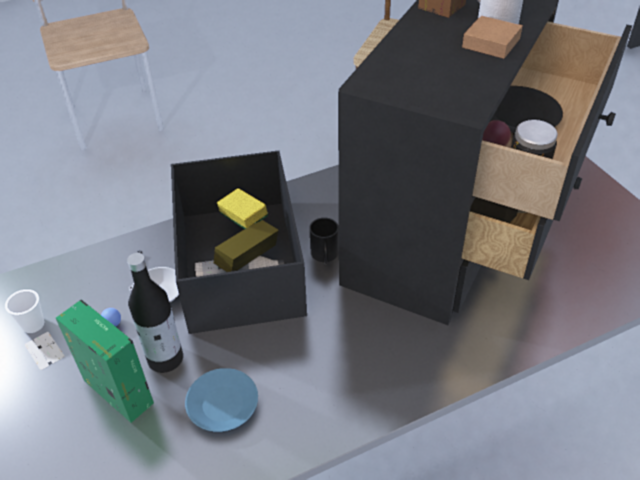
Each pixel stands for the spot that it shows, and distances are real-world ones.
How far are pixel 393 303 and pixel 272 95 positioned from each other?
91.75 inches

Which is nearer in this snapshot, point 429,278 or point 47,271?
point 429,278

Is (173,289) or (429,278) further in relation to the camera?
(173,289)

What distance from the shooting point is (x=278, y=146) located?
3.366m

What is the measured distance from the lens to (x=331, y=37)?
4.086 meters

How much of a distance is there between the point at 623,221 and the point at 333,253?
727mm

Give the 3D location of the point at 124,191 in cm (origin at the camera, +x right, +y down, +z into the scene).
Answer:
(-87.5, -21.7, 315.7)

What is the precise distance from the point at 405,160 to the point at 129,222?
1.988 meters

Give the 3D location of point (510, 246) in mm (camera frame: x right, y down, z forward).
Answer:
(360, 12, 1331)

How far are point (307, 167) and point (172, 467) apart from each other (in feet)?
6.880

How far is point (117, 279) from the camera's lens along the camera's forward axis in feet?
5.380

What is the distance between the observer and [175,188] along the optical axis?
1.640 metres

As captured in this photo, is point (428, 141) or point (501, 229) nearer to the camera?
point (428, 141)

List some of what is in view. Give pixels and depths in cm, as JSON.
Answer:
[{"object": "block", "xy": [245, 246], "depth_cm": 153.9}, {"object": "card", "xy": [44, 350], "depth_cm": 149.9}]

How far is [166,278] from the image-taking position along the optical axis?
5.327 feet

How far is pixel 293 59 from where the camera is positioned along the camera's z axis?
12.872ft

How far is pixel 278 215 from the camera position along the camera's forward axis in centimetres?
177.8

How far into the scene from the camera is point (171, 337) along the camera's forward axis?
139.8 centimetres
